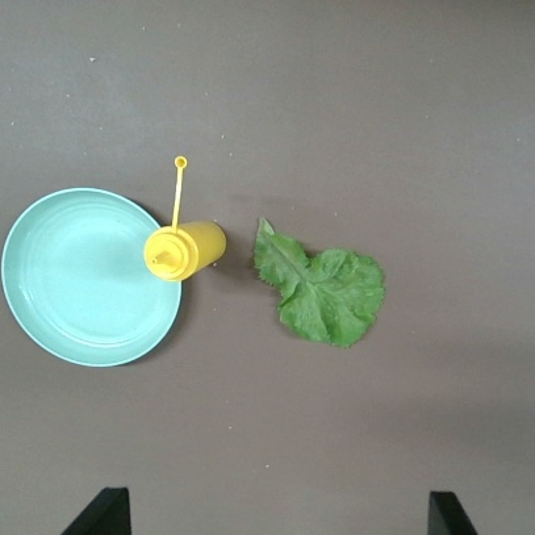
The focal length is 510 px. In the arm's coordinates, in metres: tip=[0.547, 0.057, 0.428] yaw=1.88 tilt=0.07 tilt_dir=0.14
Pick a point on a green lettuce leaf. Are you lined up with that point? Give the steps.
Green lettuce leaf: at (333, 289)
Going straight down, the gripper lands at: (308, 302)
Gap right in the picture ≈ 0.028 m
Gap up in the picture ≈ 0.013 m
Picture right, in the arm's axes = (cos(yaw), sin(yaw)) = (cos(1.88), sin(1.88)) = (-0.304, 0.953)
Picture up, in the arm's axes = (-sin(yaw), cos(yaw)) = (-0.953, -0.304)
Move = gap right * picture right + gap up * picture up = 0.028 * (-0.304, 0.953) + 0.013 * (-0.953, -0.304) = (-0.021, 0.023) m
Goal = tip + move = (0.547, 0.057) + (-0.021, 0.023) = (0.526, 0.080) m
Length of the move = sqrt((-0.021)^2 + 0.023^2) = 0.031 m
Lined up (within 0.02 m)? 0.031 >= 0.02, so no
